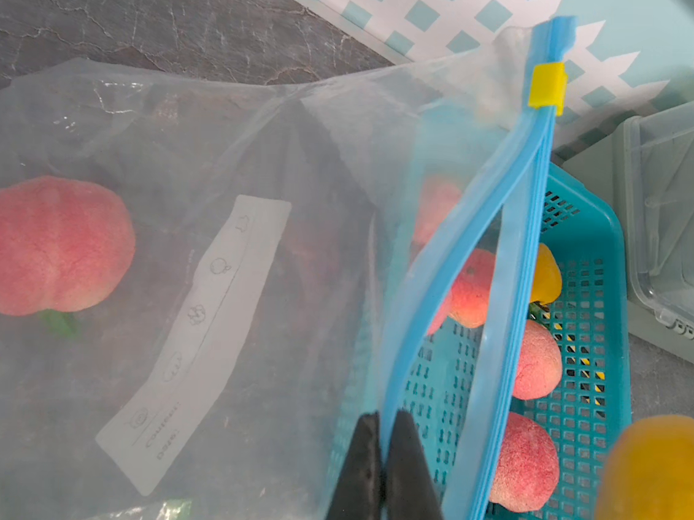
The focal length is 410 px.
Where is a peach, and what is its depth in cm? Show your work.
Position in the image: (48, 241)
Edges: (40, 177), (49, 308)
Apparent span = √((49 - 40)² + (308 - 177)²) = 131 px
Actual span ≈ 8.2 cm
Depth = focal length · actual span / apparent span = 410 · 8.2 / 131 = 25.7 cm
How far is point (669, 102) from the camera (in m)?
0.51
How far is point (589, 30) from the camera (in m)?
0.45
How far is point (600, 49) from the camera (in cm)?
46.7
